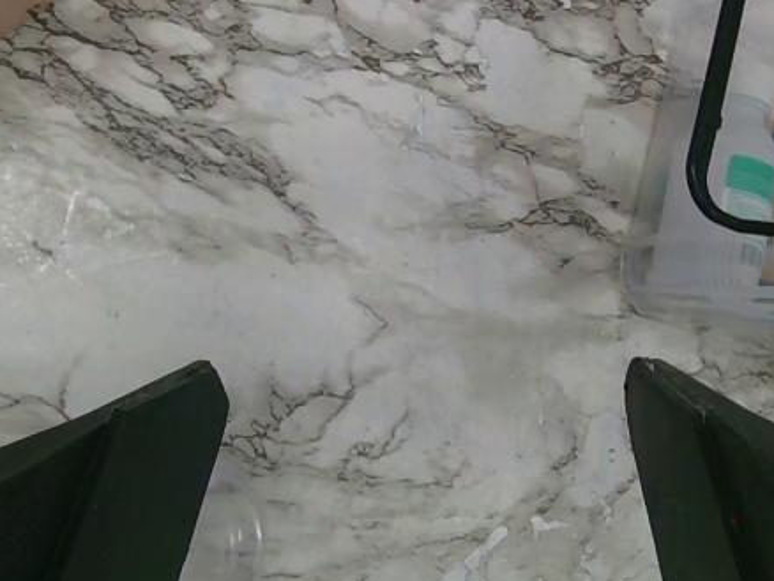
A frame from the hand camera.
Is the tool tip left of the white bottle?
Options: No | Yes
-> Yes
How far past the fingertips, in the pointing direction, is the white bottle?
Options: 0.102 m | 0.151 m
-> 0.102 m
